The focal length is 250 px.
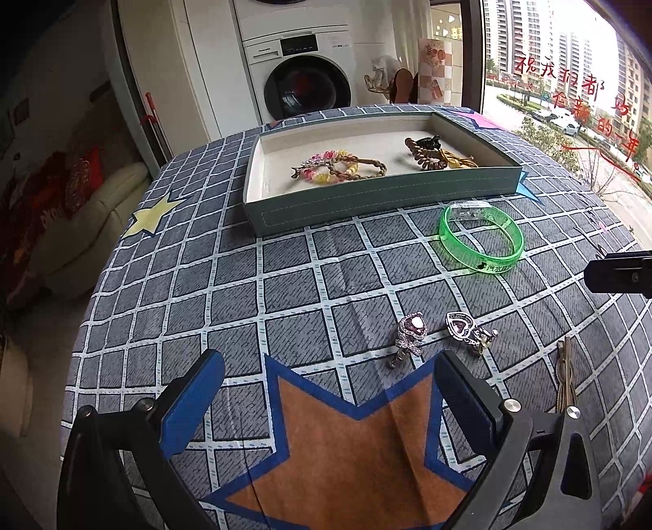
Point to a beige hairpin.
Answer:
(566, 375)

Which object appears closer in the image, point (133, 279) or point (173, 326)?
point (173, 326)

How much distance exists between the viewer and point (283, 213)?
7.84 inches

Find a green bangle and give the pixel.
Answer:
(481, 238)

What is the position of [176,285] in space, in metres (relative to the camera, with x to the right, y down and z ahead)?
(-0.133, 0.006, 0.191)

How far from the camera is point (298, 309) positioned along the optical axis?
16.1 cm

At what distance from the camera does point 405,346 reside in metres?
0.127

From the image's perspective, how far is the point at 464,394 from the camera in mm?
76

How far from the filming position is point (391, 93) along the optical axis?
105.6 centimetres

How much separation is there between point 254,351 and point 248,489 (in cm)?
8.5

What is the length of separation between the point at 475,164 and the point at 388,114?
6.66 inches

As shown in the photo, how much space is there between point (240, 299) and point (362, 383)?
0.335 feet

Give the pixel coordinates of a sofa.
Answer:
[81,228]

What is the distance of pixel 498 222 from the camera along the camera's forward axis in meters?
0.186

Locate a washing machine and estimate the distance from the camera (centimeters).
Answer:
(301,77), 100.2 centimeters

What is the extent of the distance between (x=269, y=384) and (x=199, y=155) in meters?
0.481

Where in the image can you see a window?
(570, 81)

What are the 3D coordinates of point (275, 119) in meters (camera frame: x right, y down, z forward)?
(-0.307, -0.916, 1.213)

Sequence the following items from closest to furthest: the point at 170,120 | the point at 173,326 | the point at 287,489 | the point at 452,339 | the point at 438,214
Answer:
1. the point at 287,489
2. the point at 452,339
3. the point at 173,326
4. the point at 438,214
5. the point at 170,120

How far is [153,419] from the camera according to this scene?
2.19 inches

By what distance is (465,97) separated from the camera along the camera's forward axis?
908 millimetres

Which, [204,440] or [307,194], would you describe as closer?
[204,440]

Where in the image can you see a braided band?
(358, 165)
